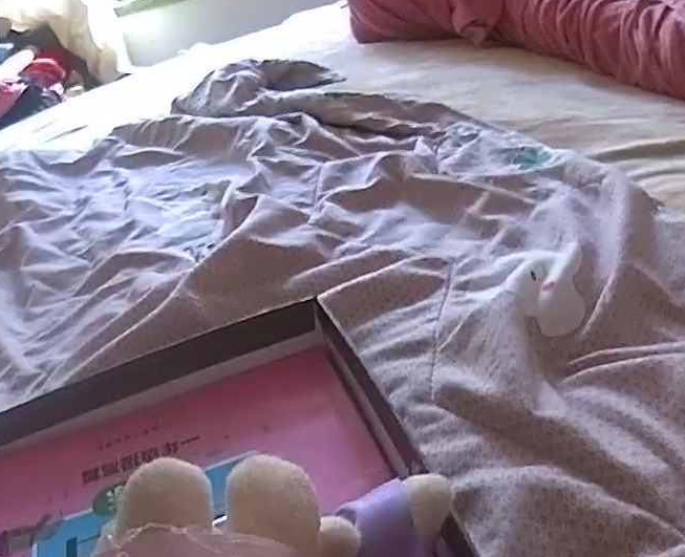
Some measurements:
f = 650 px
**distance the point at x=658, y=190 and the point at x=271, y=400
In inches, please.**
I get 13.3 in.

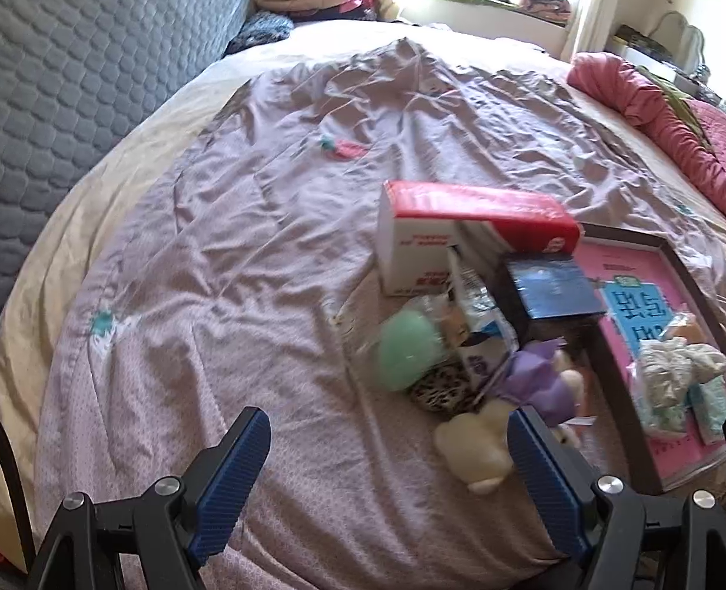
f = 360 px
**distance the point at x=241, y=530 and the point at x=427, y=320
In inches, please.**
I get 7.7 in.

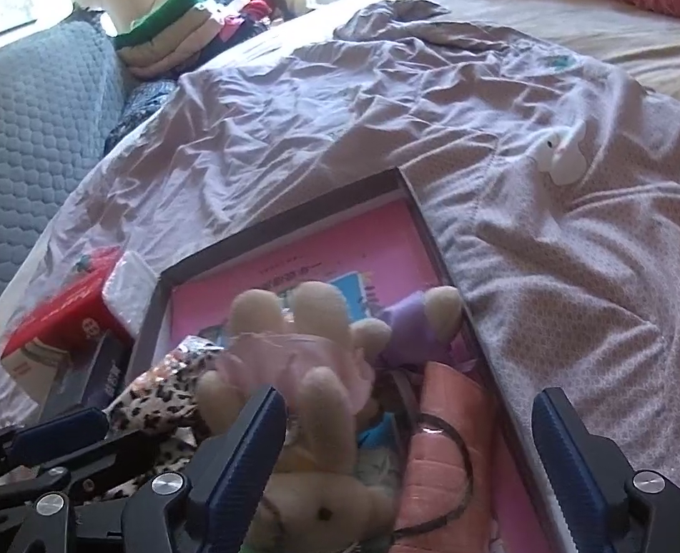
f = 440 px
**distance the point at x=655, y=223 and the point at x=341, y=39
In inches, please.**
I get 30.0 in.

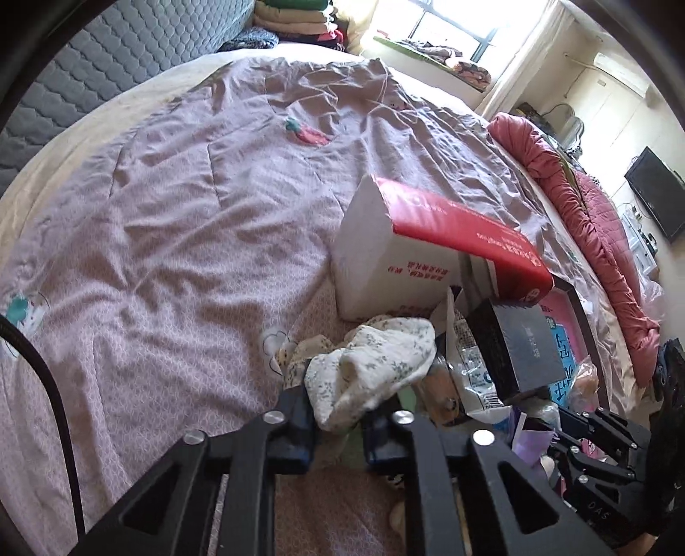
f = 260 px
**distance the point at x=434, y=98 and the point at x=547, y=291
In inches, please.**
I get 44.6 in.

